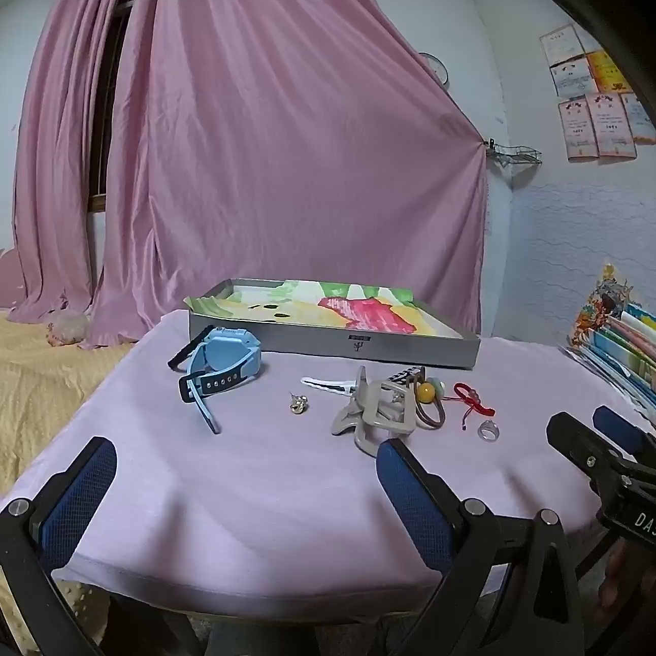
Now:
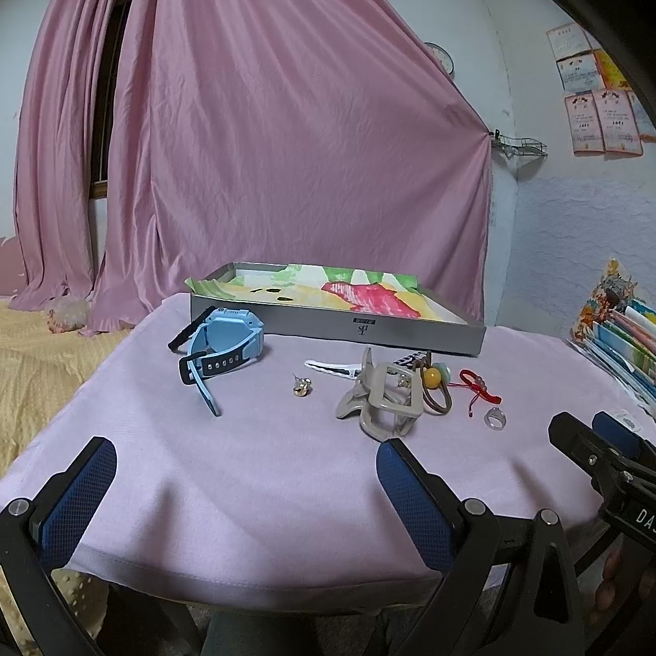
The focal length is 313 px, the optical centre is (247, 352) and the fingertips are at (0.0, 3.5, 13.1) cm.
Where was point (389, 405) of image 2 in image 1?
[382, 422]
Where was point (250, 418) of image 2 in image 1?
[249, 435]
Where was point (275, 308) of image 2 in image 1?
[272, 327]
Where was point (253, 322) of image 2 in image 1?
[250, 341]
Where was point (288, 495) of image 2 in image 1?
[286, 509]
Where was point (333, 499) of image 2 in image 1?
[330, 513]
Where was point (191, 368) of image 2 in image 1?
[190, 387]
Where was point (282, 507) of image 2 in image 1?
[280, 521]
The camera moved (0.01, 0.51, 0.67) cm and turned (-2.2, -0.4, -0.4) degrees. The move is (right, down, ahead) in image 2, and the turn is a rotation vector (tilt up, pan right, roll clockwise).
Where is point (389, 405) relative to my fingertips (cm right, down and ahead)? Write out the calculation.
Match in image 1: (382, 422)
Lens distortion: too large to triangulate
Depth by eye ≈ 17.3 cm
Right of the camera ≈ 8.6 cm
Down from the camera ≈ 3.2 cm
Offset = (right, down, depth) − fingertips = (8.6, 3.2, 17.3) − (0.0, 3.5, 13.1) = (8.6, -0.3, 4.2) cm
Is that point where the fingertips would close? no
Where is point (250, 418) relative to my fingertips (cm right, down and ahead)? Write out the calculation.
Match in image 1: (249, 435)
Lens distortion: small
Without the rotation = (249, 435) rotated by (2.2, 0.4, 0.4) degrees = (251, 422)
Parallax in y = 422 − 418 = 4 px, too small to triangulate
Depth by eye ≈ 20.3 cm
Right of the camera = (x − centre x) × depth ÷ focal length = (250 − 247) × 20.3 ÷ 313 = 0.2 cm
Down from the camera = (y − centre y) × depth ÷ focal length = (418 − 352) × 20.3 ÷ 313 = 4.3 cm
Offset = (right, down, depth) − fingertips = (0.2, 4.3, 20.3) − (0.0, 3.5, 13.1) = (0.2, 0.8, 7.2) cm
Is that point where the fingertips would close? no
